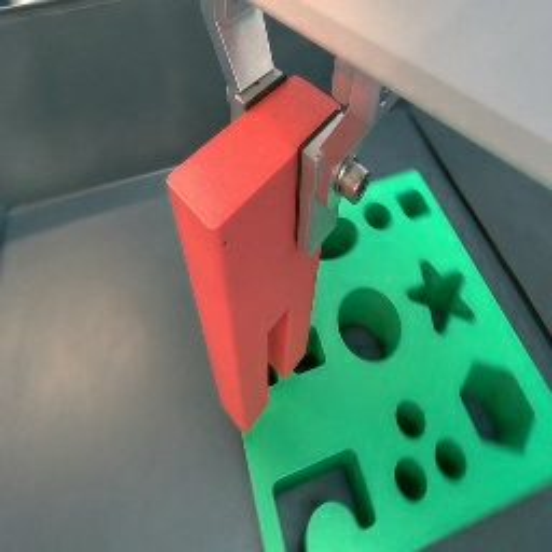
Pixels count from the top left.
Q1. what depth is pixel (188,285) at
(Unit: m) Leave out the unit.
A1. 0.354

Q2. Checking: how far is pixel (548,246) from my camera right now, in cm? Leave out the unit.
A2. 32.5

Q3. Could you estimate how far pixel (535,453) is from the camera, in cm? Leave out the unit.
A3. 23.4

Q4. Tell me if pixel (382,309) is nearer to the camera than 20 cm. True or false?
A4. false

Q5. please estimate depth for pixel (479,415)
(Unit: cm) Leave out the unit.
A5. 29.1

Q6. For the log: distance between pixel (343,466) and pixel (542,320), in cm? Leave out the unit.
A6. 23.1

